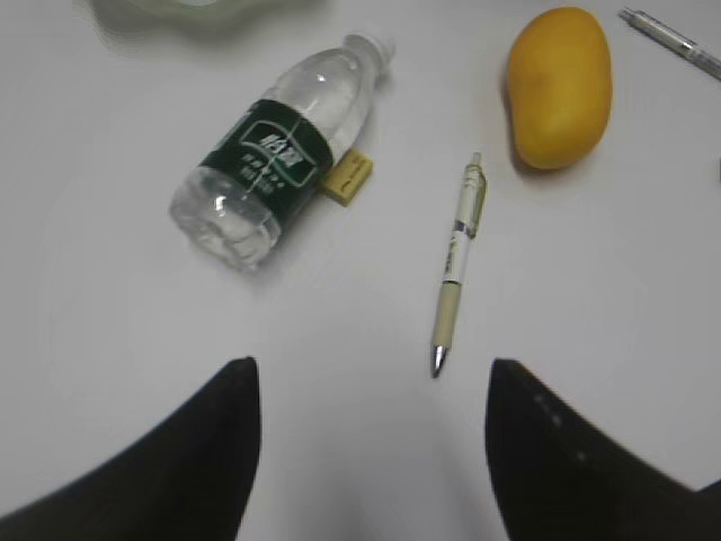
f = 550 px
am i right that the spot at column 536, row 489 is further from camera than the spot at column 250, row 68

No.

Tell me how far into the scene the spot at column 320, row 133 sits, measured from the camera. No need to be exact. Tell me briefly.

I'd say 0.31 meters.

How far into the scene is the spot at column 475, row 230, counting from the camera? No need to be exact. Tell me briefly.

Its depth is about 0.34 meters.

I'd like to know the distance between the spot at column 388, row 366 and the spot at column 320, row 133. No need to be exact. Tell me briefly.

About 0.13 meters, straight-line.

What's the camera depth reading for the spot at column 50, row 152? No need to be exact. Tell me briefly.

I'd estimate 0.35 meters.

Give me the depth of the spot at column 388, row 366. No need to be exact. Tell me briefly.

I'd say 0.31 meters.

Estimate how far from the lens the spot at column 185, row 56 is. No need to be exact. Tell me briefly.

It's about 0.38 meters away.

